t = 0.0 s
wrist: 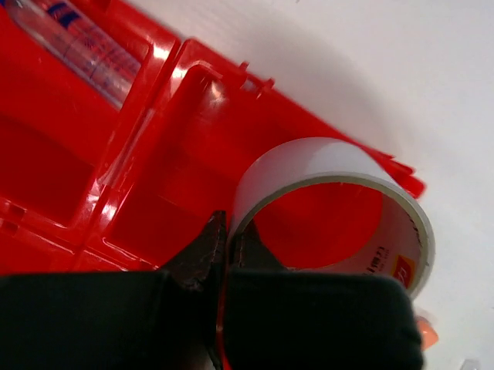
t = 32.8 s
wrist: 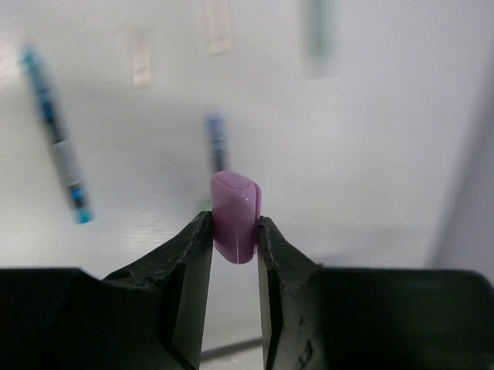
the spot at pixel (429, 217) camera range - 52.9 cm
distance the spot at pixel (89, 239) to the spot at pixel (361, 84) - 32.0 cm
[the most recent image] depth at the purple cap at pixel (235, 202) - 14.0 cm
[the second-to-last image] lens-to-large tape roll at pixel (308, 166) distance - 12.2 cm
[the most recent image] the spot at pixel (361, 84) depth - 34.7 cm
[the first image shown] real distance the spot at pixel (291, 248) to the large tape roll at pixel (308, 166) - 14.1 cm
